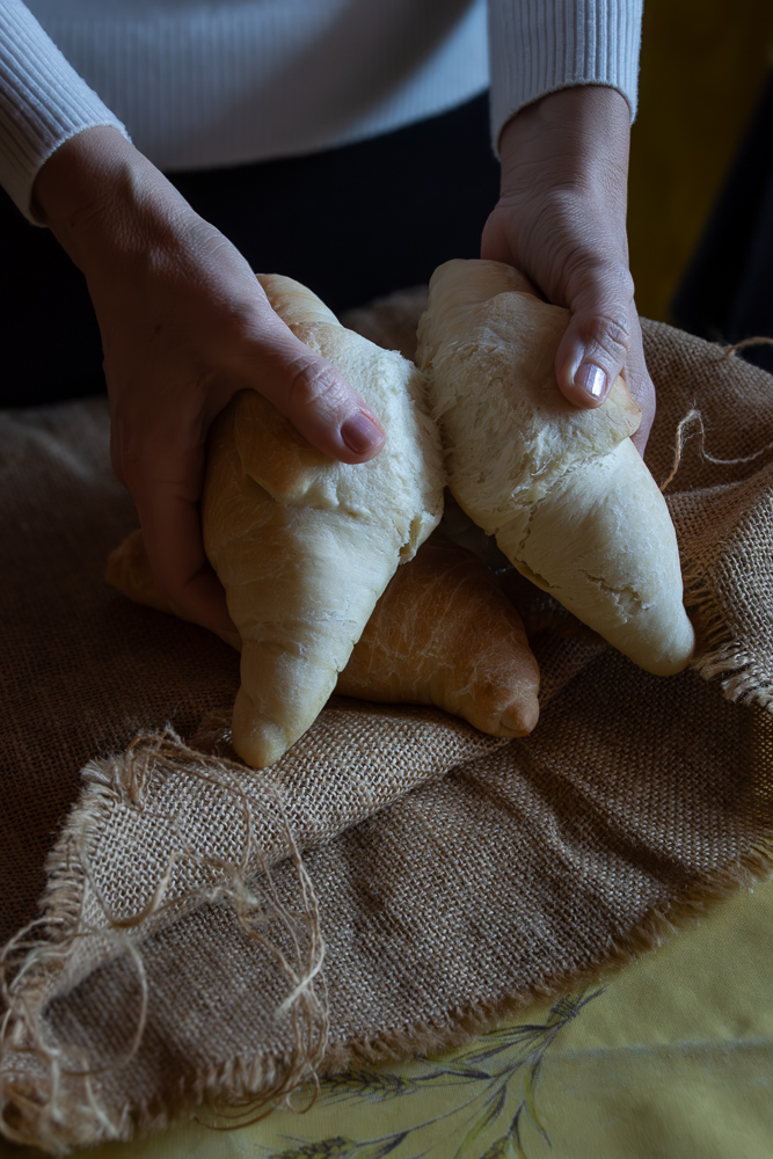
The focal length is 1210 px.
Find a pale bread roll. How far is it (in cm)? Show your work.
Pixel: (313, 525)
Opposite edges: (264, 765), (351, 334)
Size in pixels = √((351 - 264)² + (765 - 334)²) = 440 px
Actual size ≈ 15.0 cm
Depth = focal length · actual size / size in pixels = 1210 · 15.0 / 440 = 41.2 cm
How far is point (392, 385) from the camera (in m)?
0.423
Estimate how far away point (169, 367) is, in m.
0.422
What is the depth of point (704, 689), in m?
0.465
